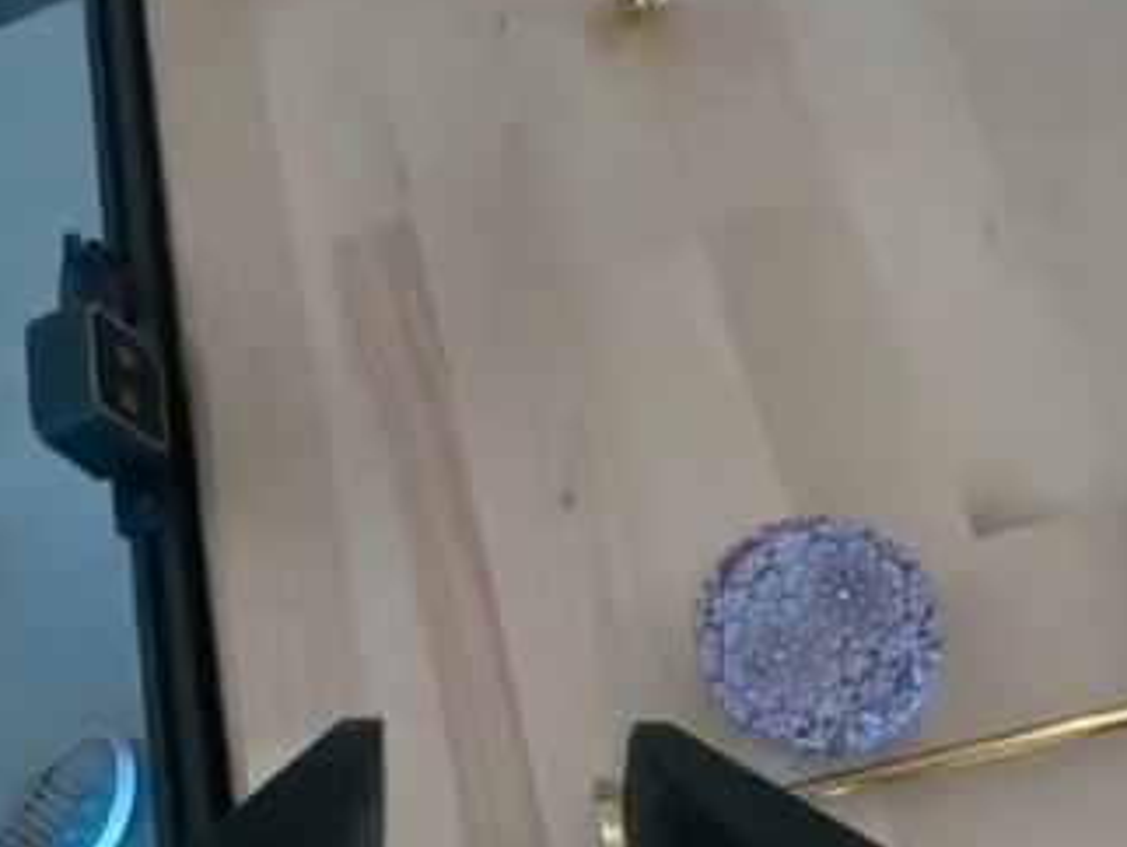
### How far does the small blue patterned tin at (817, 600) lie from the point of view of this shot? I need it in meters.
The small blue patterned tin at (817, 600) lies at roughly 0.296 meters from the camera.

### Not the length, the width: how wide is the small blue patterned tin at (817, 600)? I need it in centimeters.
Measured across, the small blue patterned tin at (817, 600) comes to 5.9 centimeters.

